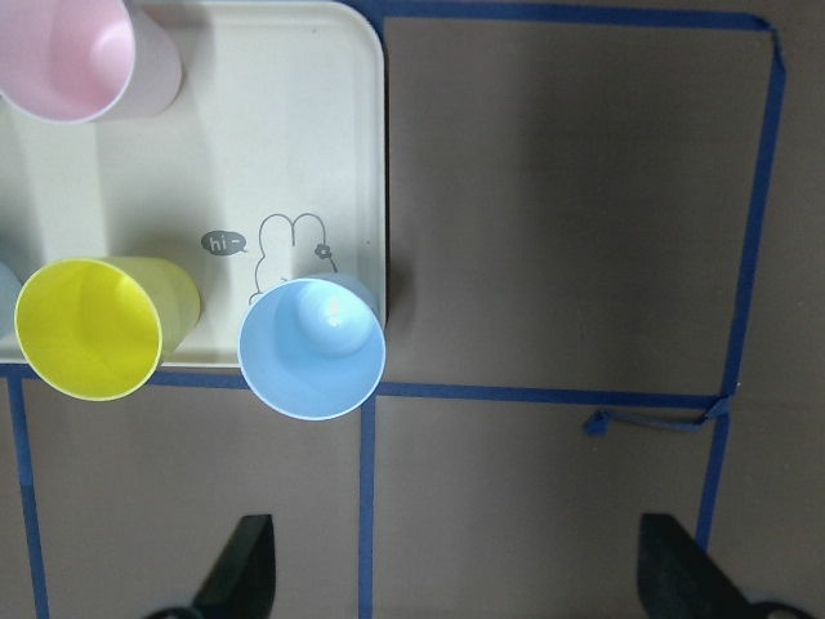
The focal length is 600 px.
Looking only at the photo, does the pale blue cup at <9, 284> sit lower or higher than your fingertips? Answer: higher
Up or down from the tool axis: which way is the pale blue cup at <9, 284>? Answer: up
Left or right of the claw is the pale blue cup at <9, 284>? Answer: left
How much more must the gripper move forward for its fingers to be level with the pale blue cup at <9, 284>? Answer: approximately 21.5 centimeters
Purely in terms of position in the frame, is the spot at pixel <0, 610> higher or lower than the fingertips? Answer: lower
